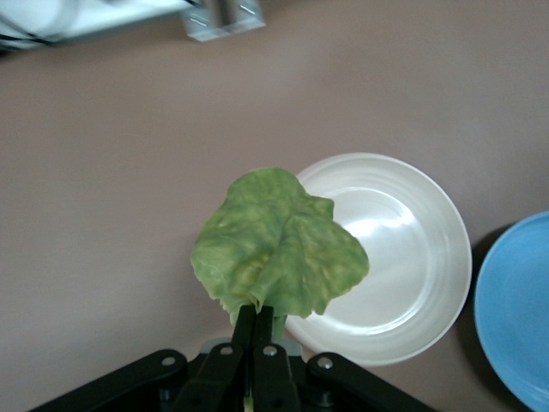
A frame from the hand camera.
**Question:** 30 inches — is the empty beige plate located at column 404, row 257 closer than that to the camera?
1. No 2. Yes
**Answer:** 2

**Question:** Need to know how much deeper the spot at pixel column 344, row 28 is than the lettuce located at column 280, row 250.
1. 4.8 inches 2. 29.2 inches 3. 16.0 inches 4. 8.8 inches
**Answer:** 4

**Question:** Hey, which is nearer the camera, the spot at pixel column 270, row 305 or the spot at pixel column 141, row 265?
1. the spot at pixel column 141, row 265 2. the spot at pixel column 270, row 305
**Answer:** 2

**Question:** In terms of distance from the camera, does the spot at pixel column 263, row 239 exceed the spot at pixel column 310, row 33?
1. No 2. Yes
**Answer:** 1

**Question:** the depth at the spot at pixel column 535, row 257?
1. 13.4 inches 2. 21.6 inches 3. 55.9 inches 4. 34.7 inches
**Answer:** 1

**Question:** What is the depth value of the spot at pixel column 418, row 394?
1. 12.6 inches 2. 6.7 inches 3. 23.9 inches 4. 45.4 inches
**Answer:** 1

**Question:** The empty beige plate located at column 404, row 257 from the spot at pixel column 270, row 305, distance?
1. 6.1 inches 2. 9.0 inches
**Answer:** 2

